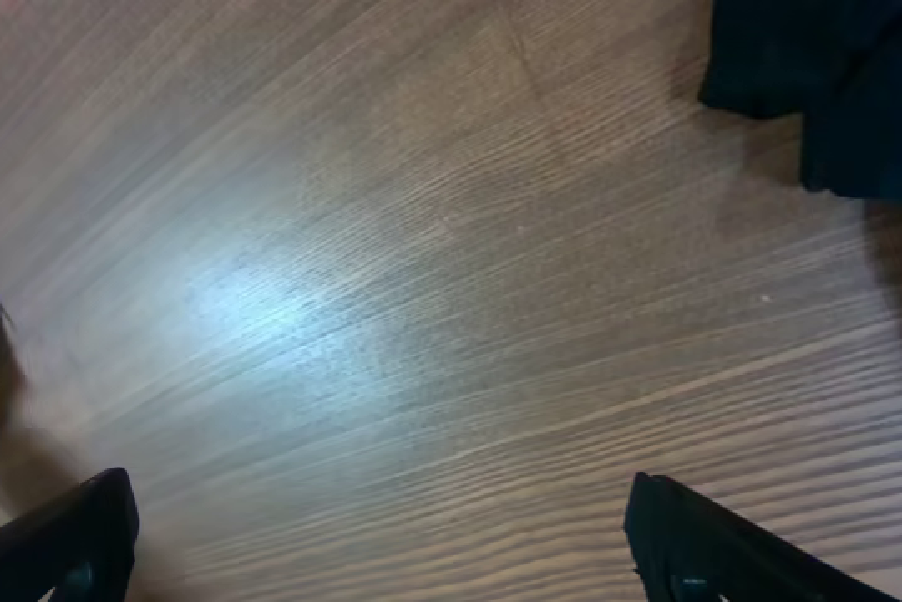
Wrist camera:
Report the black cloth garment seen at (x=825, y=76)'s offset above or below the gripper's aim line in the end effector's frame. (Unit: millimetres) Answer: 64 mm up
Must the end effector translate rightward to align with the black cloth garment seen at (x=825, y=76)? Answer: yes
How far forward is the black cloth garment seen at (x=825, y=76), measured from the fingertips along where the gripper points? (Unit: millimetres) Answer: 146 mm
